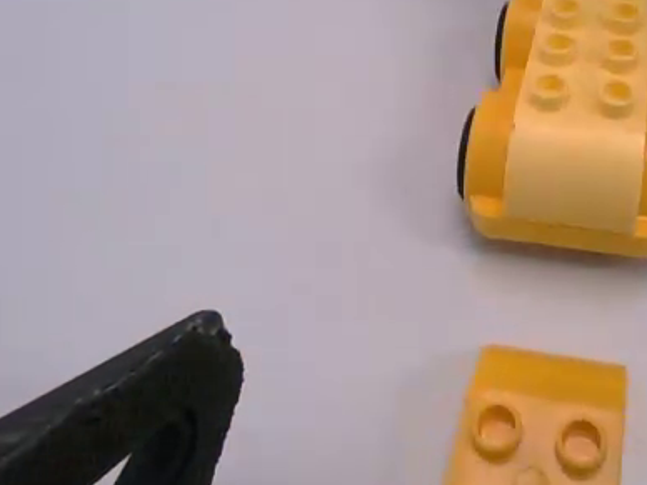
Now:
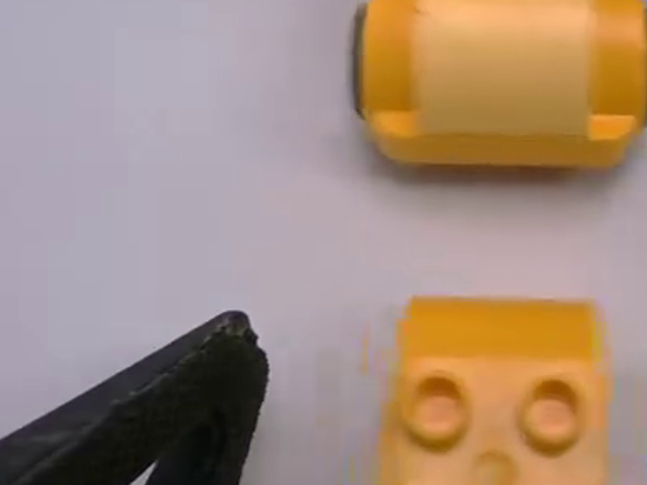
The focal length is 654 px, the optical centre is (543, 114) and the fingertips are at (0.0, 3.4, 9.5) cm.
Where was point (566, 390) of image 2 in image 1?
[594, 431]
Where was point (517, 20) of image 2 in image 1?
[587, 139]
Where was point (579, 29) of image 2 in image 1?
[635, 149]
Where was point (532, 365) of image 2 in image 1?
[571, 407]
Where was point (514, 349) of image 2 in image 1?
[558, 392]
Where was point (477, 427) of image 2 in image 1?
[524, 447]
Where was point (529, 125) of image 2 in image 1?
[589, 220]
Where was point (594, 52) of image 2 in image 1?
[644, 168]
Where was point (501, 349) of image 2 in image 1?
[548, 391]
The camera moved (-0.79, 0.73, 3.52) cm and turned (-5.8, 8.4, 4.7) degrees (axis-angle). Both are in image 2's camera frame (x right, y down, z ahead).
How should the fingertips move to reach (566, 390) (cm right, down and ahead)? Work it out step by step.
In image 1: (594, 431)
Lens distortion: small
With the camera's turn undone = (594, 431) rotated by (5.8, -8.4, -4.7) degrees = (520, 351)
Disparity in x = 520 - 566 = -46 px
Pixels from centre = 520 - 543 = -23 px
Depth = (focal length * move right - pixels from centre * move ahead) / disparity = (654 * (-0.79) - (-23) * 3.52) / (-46) = (-516.66 - (-80.96)) / (-46) = -435.7 / (-46) = 9.5 cm
Right of the camera = (x - centre x) * depth / focal length = (566 - 543) * 9.5 / 654 = 0.3 cm
Down from the camera = (y - centre y) * depth / focal length = (390 - 114) * 9.5 / 654 = 4.0 cm
Offset = (right, down, depth) - fingertips = (0.3, 4.0, 9.5) - (0.0, 3.4, 9.5) = (0.3, 0.6, 0.0) cm
Would closing now pinch that exact spot? yes
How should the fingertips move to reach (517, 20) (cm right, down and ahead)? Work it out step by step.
In image 1: (587, 139)
Lens distortion: small
With the camera's turn undone = (587, 139) rotated by (5.8, -8.4, -4.7) degrees = (490, 73)
Disparity in y = 73 - 20 = 53 px
Pixels from centre = 73 - 114 = -41 px
Depth = (focal length * move down - pixels from centre * move ahead) / disparity = (654 * 0.73 - (-41) * 3.52) / 53 = (477.42 - (-144.32)) / 53 = 621.74 / 53 = 11.7 cm
Right of the camera = (x - centre x) * depth / focal length = (517 - 543) * 11.7 / 654 = -0.5 cm
Down from the camera = (y - centre y) * depth / focal length = (20 - 114) * 11.7 / 654 = -1.7 cm
Offset = (right, down, depth) - fingertips = (-0.5, -1.7, 11.7) - (0.0, 3.4, 9.5) = (-0.5, -5.1, 2.2) cm
Would closing now pinch that exact spot? no
